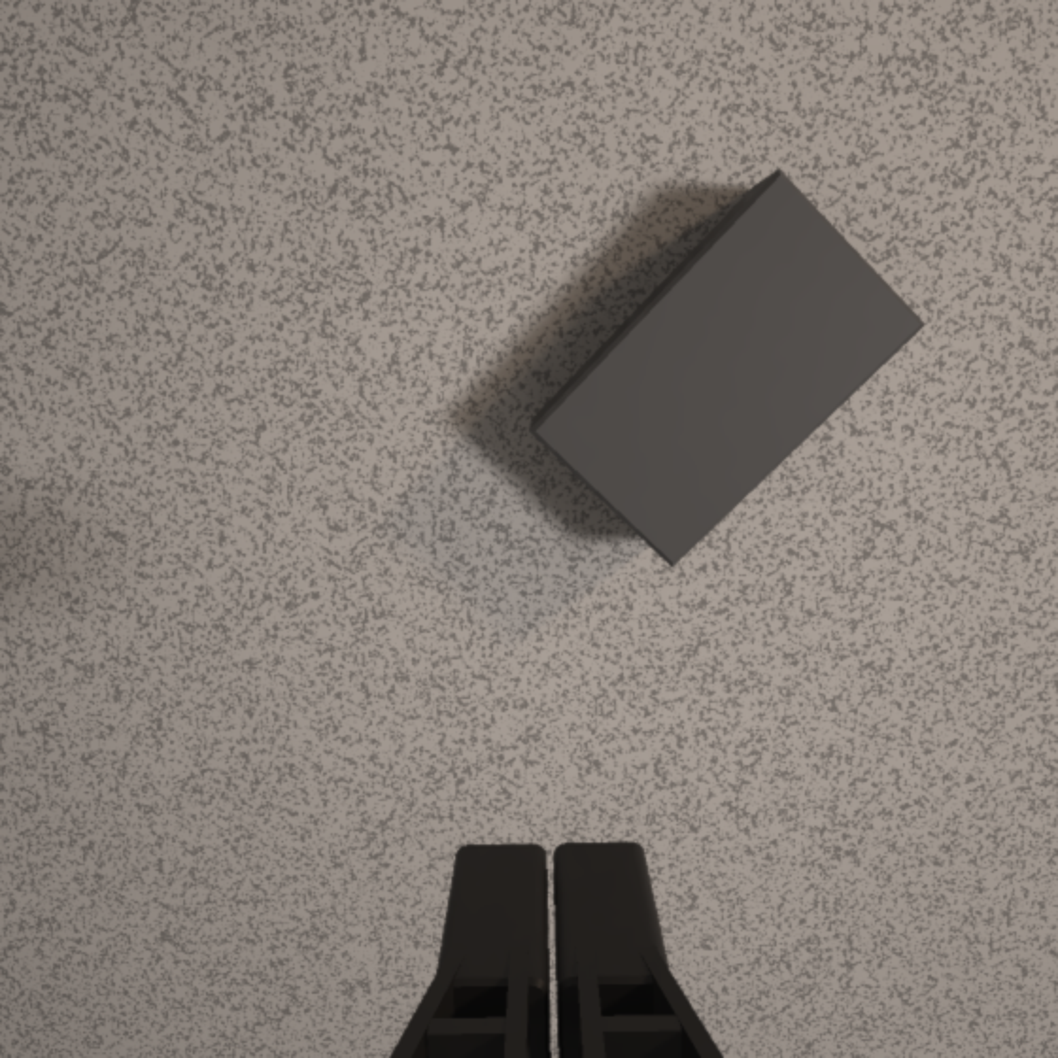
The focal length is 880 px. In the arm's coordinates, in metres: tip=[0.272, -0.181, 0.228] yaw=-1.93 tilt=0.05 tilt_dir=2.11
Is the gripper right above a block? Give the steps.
Block: at (726, 369)
Where the gripper would land: (560, 536)
Error right in the picture ≈ 0.044 m
Error up in the picture ≈ 0.053 m
Picture right, in the arm's axes = (cos(yaw), sin(yaw)) = (cos(-1.93), sin(-1.93)) = (-0.352, -0.936)
Picture up, in the arm's axes = (-sin(yaw), cos(yaw)) = (0.936, -0.352)
Move = error right * picture right + error up * picture up = 0.044 * (-0.352, -0.936) + 0.053 * (0.936, -0.352) = (0.034, -0.060) m
New position = tip + move = (0.272, -0.181) + (0.034, -0.060) = (0.306, -0.241) m
Distance to move = sqrt(0.034^2 + (-0.060)^2) = 0.069 m
Lined up (within 0.02 m)? 0.069 >= 0.02, so no
